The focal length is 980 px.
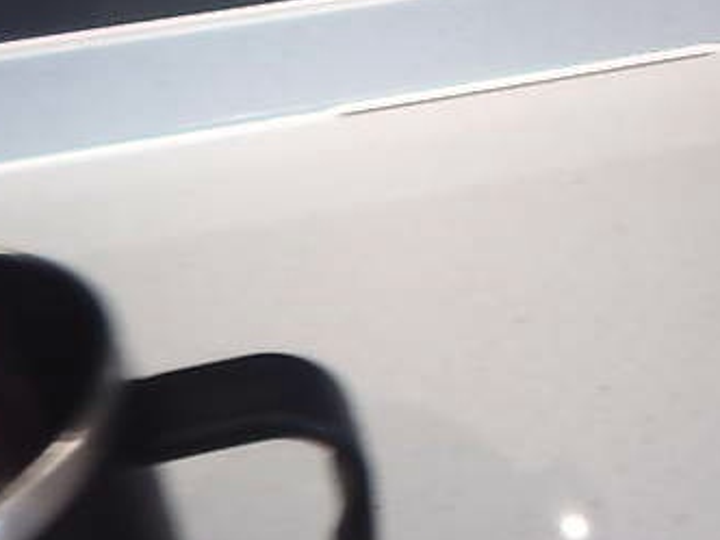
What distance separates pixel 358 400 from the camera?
0.296 meters

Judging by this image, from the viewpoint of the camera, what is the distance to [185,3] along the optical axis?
1.545 ft

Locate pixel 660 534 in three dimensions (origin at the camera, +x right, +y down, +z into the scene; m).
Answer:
(0.072, 0.064, 0.239)

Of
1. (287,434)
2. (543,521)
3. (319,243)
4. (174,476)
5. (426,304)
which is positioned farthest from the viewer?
(319,243)

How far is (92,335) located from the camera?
145mm

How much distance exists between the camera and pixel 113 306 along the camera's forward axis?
35.6 cm

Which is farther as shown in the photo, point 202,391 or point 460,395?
point 460,395

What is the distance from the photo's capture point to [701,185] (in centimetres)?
38.3

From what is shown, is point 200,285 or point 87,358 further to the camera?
point 200,285

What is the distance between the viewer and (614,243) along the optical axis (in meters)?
0.353

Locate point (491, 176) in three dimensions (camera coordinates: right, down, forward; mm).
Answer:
(55, -39, 410)

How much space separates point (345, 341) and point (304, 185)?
11.9 cm

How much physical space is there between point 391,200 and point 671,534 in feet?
0.648

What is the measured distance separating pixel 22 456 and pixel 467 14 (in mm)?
358

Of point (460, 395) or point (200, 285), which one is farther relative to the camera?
point (200, 285)

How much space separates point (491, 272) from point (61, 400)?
211 mm

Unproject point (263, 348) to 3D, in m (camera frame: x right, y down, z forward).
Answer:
(-0.031, 0.025, 0.324)

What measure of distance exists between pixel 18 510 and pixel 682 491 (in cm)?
18.2

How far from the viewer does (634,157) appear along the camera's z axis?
41.0 centimetres

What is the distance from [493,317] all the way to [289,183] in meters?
0.138

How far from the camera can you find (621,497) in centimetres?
25.1

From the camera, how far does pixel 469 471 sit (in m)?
0.265

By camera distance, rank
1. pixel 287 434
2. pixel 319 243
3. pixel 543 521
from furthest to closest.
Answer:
pixel 319 243 → pixel 543 521 → pixel 287 434
